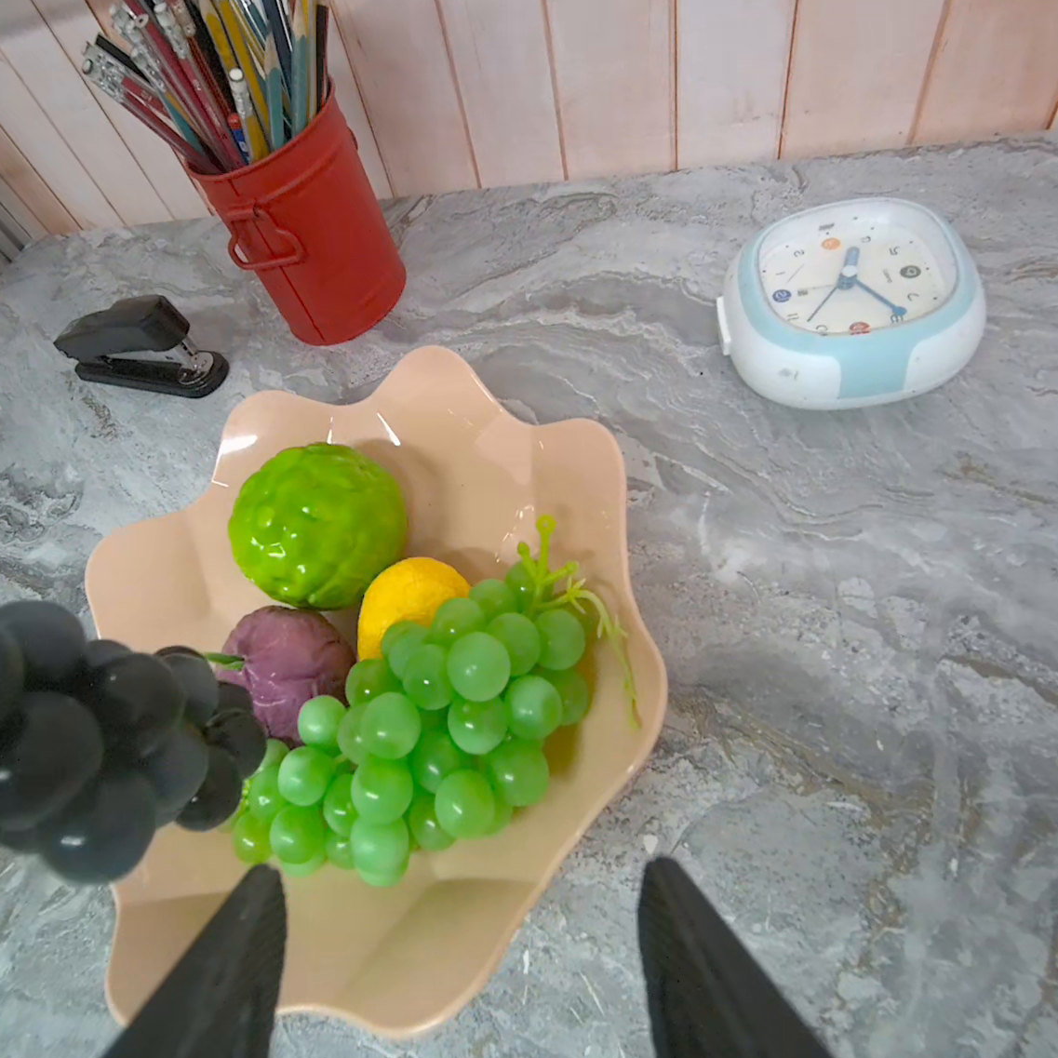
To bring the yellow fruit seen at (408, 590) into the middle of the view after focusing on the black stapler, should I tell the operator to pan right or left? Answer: right
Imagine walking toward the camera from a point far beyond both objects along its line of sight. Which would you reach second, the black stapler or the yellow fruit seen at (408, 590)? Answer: the yellow fruit
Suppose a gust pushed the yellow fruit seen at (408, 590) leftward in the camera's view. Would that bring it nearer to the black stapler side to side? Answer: yes
